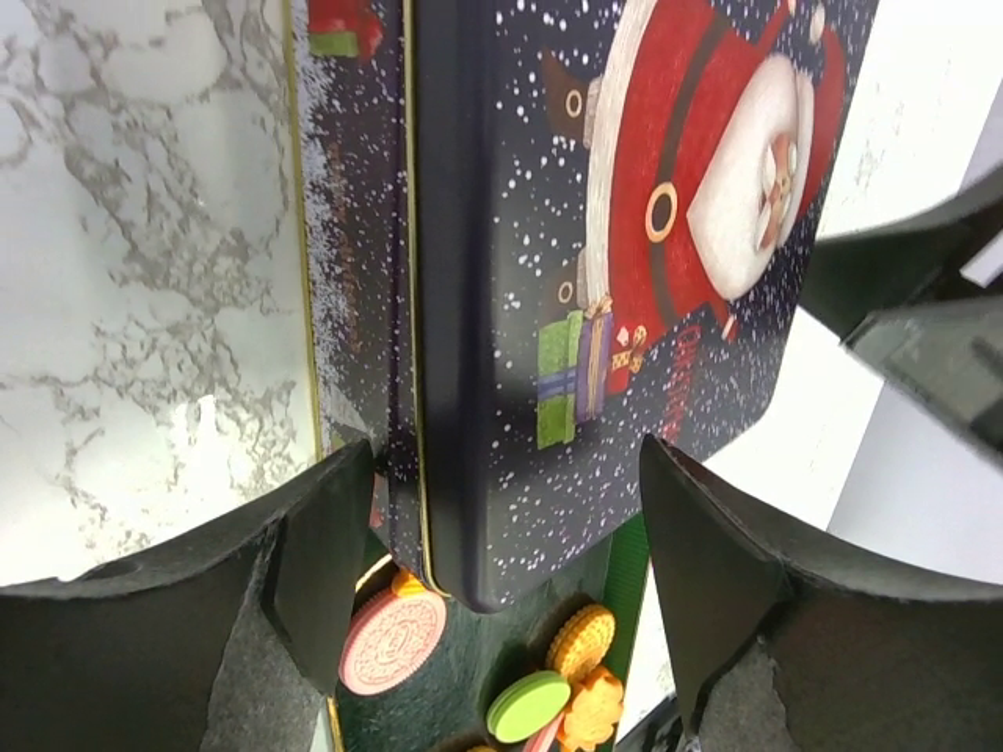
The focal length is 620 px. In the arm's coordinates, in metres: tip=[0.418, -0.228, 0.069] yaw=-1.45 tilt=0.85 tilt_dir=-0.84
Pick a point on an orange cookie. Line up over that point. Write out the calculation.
Orange cookie: pixel (583, 641)
Spot straight below the gripper: (503, 454)
Gap right in the image ≈ 0.102 m
Gap up in the image ≈ -0.186 m
Image right, in the arm's axes = (cos(yaw), sin(yaw)) = (cos(-1.45), sin(-1.45)) = (0.121, -0.993)
Image up, in the arm's axes = (-sin(yaw), cos(yaw)) = (0.993, 0.121)
Move = gap right × image right + gap up × image up = 0.102 × (0.121, -0.993) + (-0.186) × (0.993, 0.121) = (-0.172, -0.124) m
New position = tip + move = (0.418, -0.228) + (-0.172, -0.124) = (0.246, -0.352) m
Length of the move = √((-0.172)² + (-0.124)²) = 0.212 m
Already lined up (within 0.02 m)? 0.212 ≥ 0.02, so no
